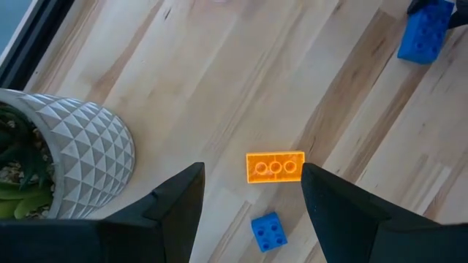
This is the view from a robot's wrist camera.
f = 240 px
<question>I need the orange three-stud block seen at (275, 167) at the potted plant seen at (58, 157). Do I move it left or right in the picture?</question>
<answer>left</answer>
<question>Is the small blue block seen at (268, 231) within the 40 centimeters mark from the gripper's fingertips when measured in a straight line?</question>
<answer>yes</answer>
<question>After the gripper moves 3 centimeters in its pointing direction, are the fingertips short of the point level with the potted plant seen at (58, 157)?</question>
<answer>yes</answer>
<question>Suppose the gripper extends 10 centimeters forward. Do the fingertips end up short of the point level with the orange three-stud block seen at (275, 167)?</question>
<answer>yes</answer>
